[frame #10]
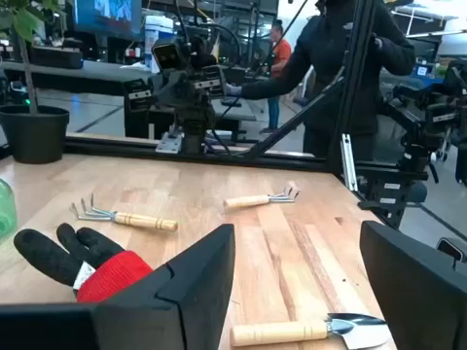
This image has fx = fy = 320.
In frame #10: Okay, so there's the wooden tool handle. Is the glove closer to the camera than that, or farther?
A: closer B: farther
A
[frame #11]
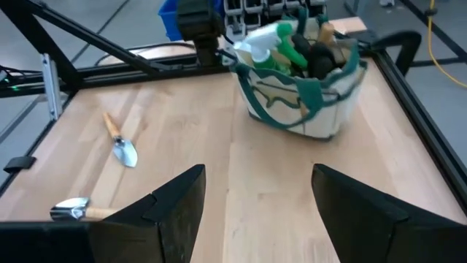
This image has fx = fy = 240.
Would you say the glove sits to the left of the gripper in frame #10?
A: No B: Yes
B
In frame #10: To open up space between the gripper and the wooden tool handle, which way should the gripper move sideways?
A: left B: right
B
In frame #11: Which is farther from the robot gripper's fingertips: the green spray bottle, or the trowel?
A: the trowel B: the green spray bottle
A
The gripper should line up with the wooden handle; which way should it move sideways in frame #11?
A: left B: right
A
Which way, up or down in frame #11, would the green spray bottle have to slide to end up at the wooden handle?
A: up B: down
B
